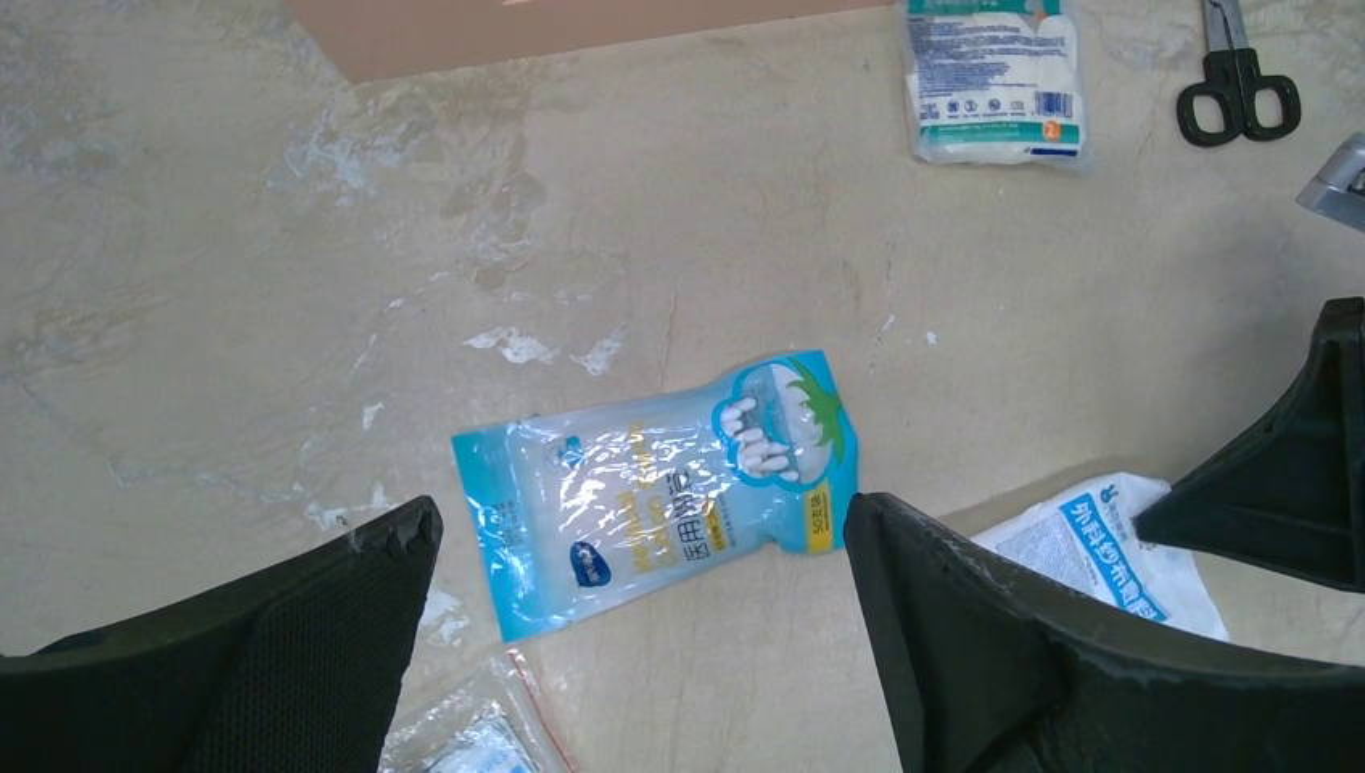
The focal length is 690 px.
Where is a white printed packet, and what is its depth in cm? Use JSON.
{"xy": [992, 60], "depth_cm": 32.7}
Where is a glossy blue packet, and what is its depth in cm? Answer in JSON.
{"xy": [628, 491], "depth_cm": 30.1}
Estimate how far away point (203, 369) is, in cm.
30.6
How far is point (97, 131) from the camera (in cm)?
30.8
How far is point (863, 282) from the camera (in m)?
0.33
